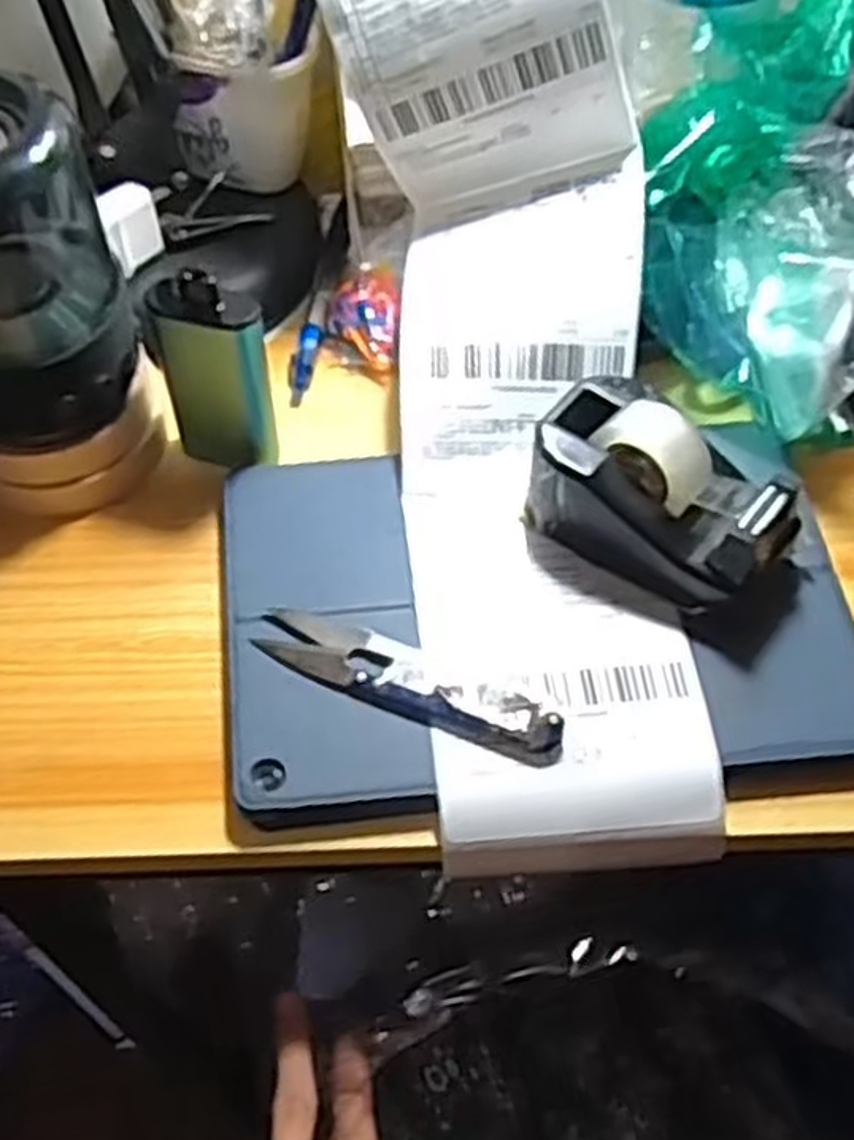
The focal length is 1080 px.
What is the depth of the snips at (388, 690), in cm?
40.5
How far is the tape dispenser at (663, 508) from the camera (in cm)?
41.9
